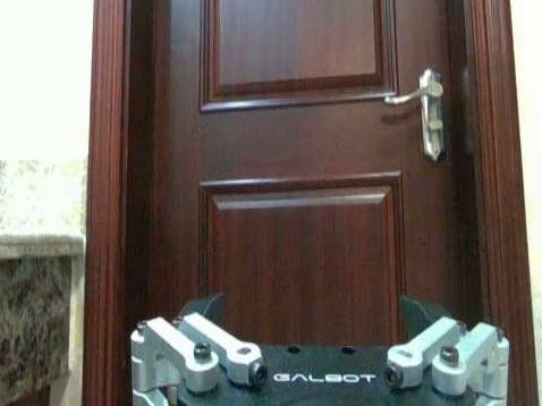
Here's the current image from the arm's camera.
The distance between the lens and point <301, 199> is 0.809 m.
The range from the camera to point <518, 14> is 0.653 m.
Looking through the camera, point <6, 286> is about 0.610 m away.
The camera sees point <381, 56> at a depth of 0.793 m.
